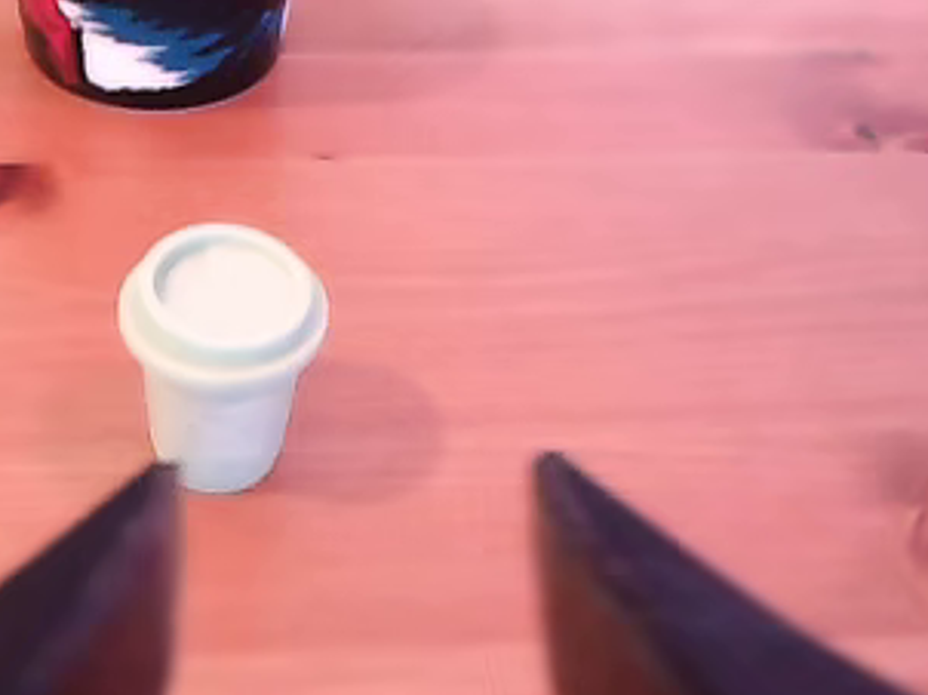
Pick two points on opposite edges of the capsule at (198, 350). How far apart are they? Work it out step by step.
Actual size ~ 3.4 cm
Opposite edges: (118, 320), (296, 388)
Size in pixels = sqrt((296 - 118)**2 + (388 - 320)**2) = 191 px
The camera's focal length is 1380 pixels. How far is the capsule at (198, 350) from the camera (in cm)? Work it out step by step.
Distance = focal length * actual size / size in pixels = 1380 * 3.4 / 191 = 24.6 cm
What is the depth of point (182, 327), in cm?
23.7
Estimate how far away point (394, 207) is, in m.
0.334
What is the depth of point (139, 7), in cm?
33.2
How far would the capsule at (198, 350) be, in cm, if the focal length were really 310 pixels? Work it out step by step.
Distance = focal length * actual size / size in pixels = 310 * 3.4 / 191 = 5.5 cm
